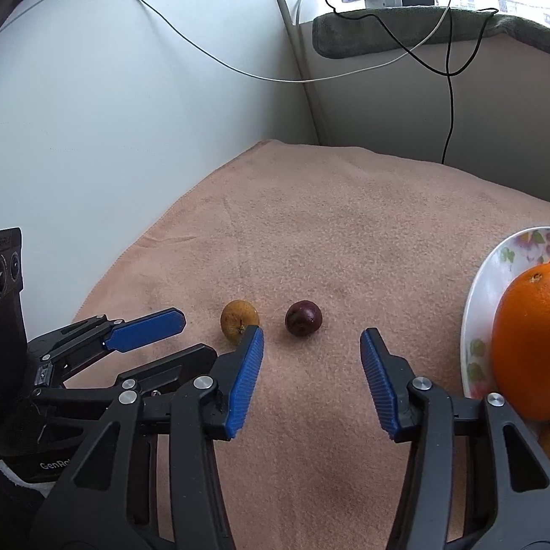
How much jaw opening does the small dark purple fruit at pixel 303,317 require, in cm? 2.5 cm
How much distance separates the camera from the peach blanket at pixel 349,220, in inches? 8.8 in
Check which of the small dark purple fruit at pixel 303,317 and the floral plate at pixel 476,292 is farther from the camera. the small dark purple fruit
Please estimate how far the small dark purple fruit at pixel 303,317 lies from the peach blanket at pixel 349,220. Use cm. 10.5 cm
